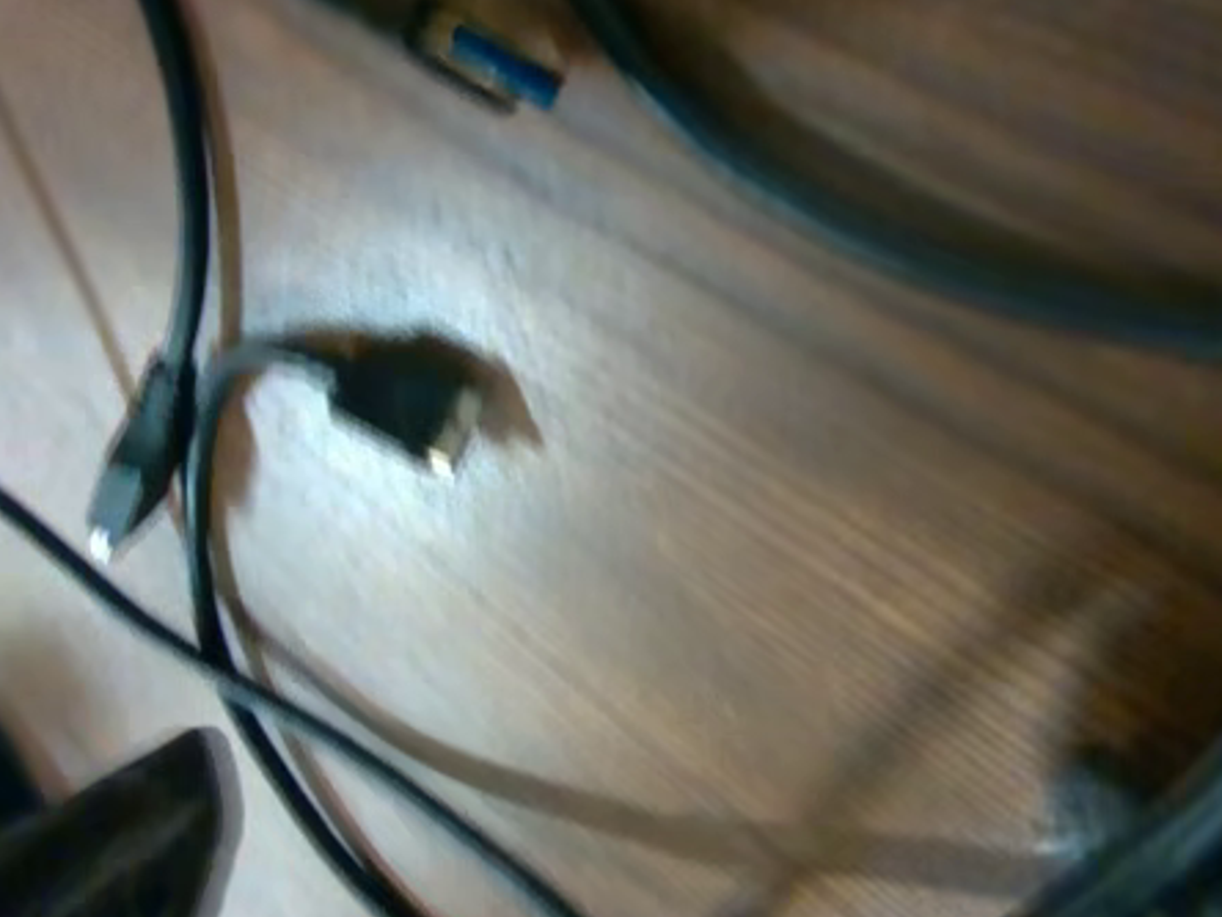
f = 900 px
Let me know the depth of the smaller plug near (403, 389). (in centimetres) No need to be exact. 14
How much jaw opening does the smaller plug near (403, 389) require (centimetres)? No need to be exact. 2
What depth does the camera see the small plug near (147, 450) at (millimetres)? 200
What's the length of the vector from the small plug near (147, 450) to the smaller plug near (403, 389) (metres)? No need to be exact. 0.09
